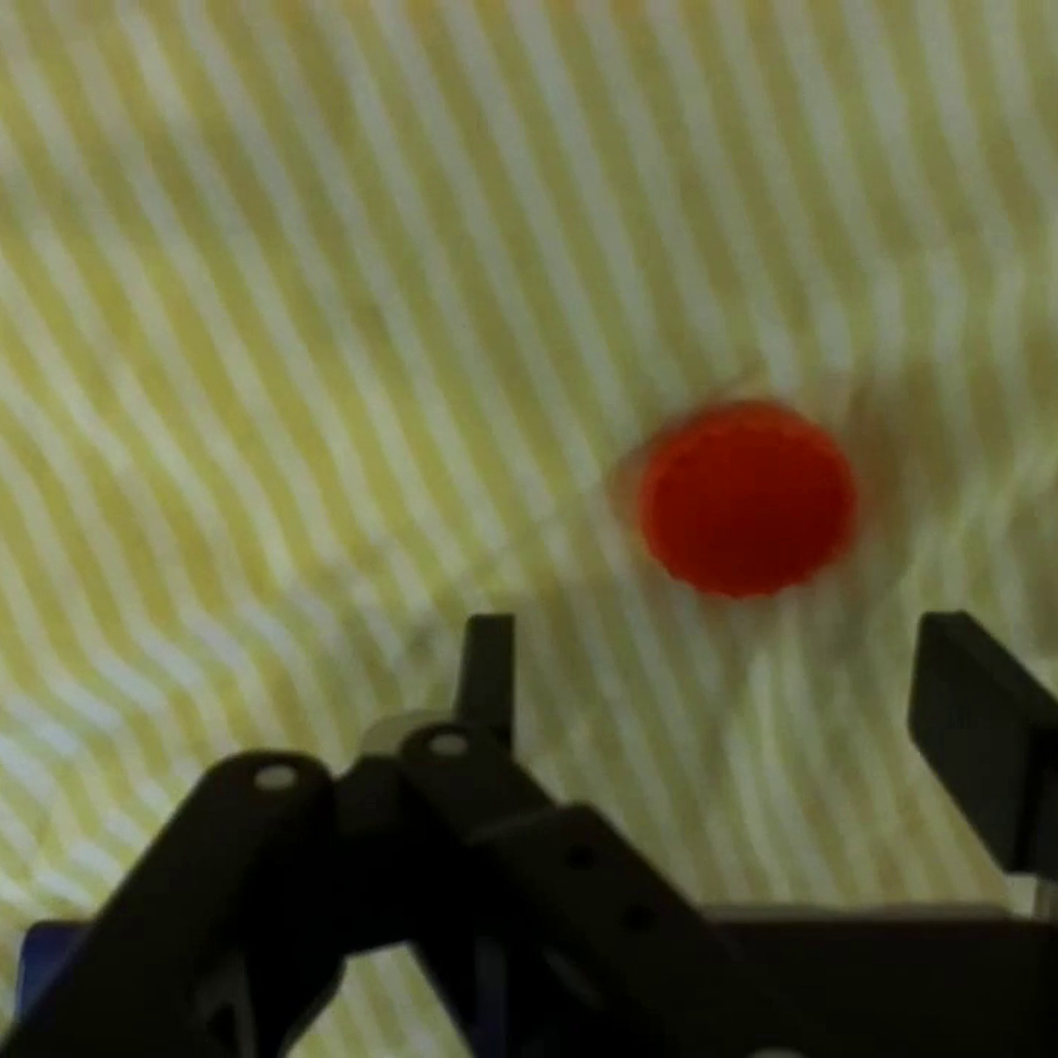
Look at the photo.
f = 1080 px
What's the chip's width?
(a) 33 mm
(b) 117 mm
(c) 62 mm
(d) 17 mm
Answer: (a) 33 mm
